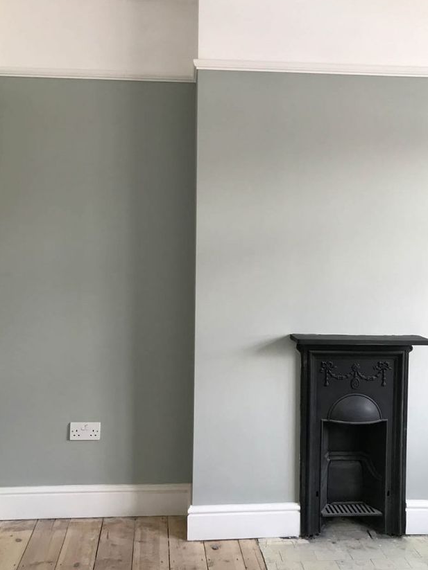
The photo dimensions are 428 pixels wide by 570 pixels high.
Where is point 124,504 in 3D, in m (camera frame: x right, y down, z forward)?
(-0.45, 1.11, 2.65)

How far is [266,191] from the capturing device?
243 centimetres

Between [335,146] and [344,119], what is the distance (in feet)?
0.45

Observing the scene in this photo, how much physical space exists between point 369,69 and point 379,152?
387 mm

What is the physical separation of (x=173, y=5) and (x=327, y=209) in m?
1.29

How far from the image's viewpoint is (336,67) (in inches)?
95.2

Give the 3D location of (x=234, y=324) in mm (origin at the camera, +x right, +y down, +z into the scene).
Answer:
(94, 185, 2454)

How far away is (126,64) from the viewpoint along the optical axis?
2.55 metres

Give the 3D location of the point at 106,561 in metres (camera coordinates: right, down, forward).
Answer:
(-0.46, 1.19, 2.26)

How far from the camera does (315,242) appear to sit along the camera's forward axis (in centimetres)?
247

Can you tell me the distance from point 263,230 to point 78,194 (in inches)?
36.9

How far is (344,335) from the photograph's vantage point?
2.49 meters

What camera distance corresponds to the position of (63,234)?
8.41ft

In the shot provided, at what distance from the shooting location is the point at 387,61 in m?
2.45

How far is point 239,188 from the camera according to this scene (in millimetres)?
2417

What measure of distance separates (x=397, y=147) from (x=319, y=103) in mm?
430

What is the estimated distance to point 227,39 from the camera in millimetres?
2371

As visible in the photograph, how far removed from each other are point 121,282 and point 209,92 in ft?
3.32
